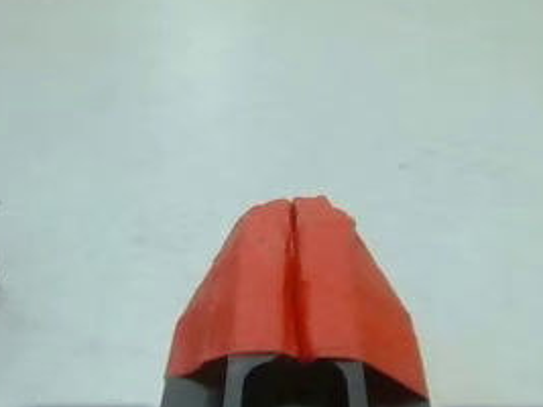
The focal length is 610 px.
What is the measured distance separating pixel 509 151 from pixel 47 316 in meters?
0.21

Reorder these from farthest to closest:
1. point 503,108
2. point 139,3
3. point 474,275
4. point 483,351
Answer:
1. point 139,3
2. point 503,108
3. point 474,275
4. point 483,351

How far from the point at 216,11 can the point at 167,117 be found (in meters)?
0.17

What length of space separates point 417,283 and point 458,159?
9.3 centimetres

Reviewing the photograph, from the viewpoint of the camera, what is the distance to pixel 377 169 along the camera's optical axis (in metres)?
0.26

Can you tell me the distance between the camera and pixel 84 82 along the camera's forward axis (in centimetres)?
33.1

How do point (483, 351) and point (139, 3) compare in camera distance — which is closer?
point (483, 351)

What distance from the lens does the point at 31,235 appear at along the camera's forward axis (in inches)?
8.51

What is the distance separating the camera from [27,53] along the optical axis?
1.185 ft

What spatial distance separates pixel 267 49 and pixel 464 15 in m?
0.17

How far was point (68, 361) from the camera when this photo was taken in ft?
0.55

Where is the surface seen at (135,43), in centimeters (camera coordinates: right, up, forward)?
(-8.2, 9.5, 38.0)

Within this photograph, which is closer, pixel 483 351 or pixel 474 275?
pixel 483 351

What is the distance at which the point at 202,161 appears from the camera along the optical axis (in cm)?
26.4

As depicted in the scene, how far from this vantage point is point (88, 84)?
329mm

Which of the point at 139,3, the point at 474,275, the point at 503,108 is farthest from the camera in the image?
the point at 139,3

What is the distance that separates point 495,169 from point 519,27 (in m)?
0.22

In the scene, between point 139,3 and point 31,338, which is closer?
point 31,338

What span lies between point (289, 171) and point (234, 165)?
24mm

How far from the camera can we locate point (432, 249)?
21.2 centimetres

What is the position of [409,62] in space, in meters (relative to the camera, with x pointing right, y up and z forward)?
(0.083, 0.083, 0.371)

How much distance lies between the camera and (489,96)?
1.086 feet

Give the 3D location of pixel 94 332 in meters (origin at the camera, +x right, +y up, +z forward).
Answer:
(-0.052, -0.038, 0.175)
